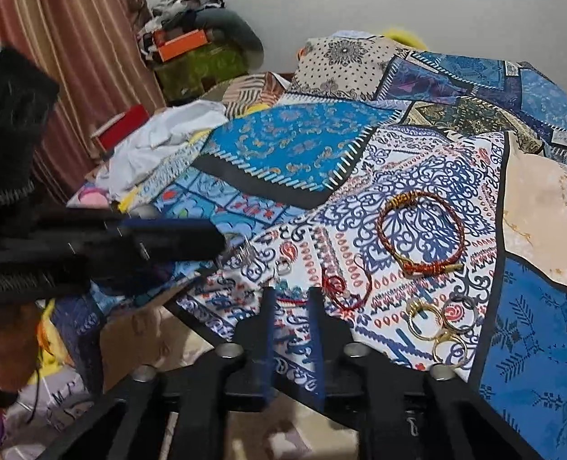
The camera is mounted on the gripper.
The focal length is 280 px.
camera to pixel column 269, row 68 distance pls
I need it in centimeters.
163 centimeters.
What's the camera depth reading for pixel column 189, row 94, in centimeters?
It's 151 centimeters away.
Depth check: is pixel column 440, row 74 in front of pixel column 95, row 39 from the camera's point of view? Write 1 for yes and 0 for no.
1
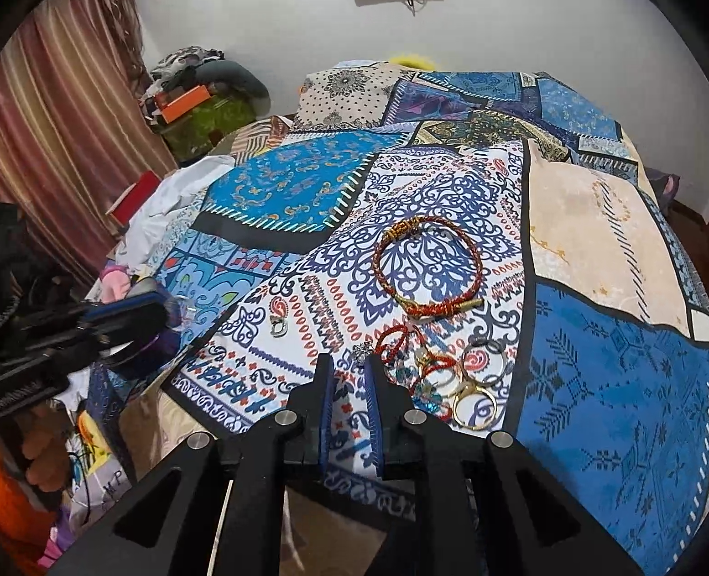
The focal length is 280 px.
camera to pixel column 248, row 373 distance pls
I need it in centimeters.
14 centimeters.
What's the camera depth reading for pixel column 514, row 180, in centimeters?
It's 19 centimeters away.
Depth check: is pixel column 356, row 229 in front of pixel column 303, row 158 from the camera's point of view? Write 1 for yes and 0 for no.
1
